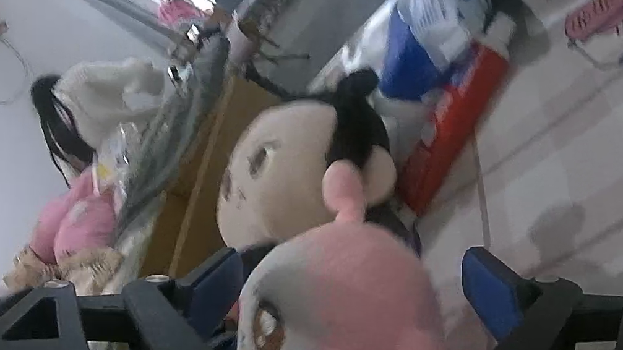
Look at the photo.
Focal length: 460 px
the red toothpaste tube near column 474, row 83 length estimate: 14.1 cm
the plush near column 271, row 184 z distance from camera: 28.0 cm
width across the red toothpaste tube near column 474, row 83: 2.8 cm
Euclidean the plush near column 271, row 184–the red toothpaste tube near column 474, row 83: 14.1 cm
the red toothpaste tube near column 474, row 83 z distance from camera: 28.4 cm
